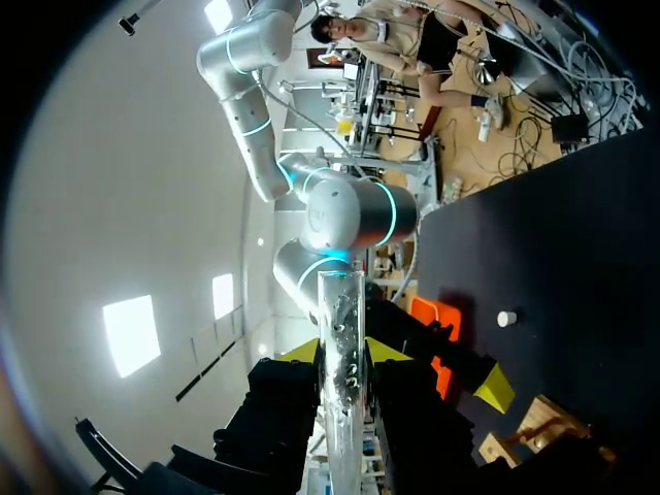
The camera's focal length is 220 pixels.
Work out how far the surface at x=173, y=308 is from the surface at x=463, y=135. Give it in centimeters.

314.9 cm

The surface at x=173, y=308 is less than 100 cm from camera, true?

No

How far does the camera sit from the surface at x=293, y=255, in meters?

0.337 m

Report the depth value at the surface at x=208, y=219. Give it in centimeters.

243.6 cm

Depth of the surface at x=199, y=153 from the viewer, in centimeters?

197.9 cm

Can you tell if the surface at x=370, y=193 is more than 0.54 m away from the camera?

No

